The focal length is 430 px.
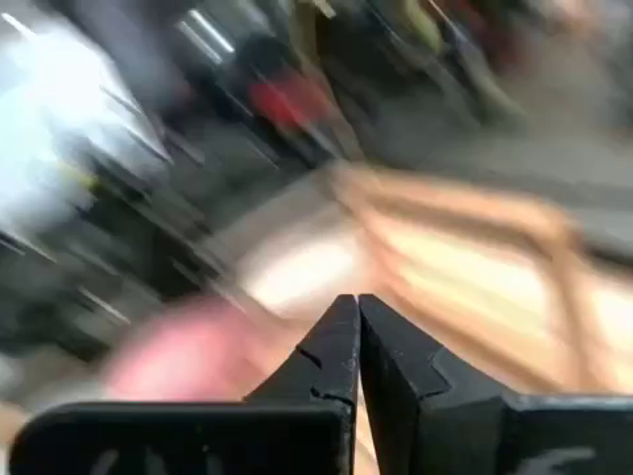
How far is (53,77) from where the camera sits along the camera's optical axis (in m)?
1.772

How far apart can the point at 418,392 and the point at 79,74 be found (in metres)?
2.117

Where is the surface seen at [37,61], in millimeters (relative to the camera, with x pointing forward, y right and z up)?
(1751, -1136, 717)

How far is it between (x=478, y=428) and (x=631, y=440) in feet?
0.042

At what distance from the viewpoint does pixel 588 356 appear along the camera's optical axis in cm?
32.2

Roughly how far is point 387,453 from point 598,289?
0.375m

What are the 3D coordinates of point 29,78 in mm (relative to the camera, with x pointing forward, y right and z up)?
(1756, -1171, 649)

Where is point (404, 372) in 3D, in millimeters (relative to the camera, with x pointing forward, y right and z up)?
(68, 14, -21)

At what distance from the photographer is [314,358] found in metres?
0.071

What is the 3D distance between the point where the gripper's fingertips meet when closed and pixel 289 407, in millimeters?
74

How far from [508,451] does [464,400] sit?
21 millimetres

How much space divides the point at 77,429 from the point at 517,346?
0.370m

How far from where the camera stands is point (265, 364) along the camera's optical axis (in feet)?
1.411

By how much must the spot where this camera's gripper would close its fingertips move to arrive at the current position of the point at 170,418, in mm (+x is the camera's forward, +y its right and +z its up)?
(-73, -24, 3)

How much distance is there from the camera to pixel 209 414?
0.118 ft

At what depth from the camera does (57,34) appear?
1750 millimetres

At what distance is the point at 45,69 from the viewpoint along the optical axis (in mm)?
1761

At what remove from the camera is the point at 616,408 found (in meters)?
0.036

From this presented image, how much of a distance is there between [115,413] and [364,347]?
6.1cm

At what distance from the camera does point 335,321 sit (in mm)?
89
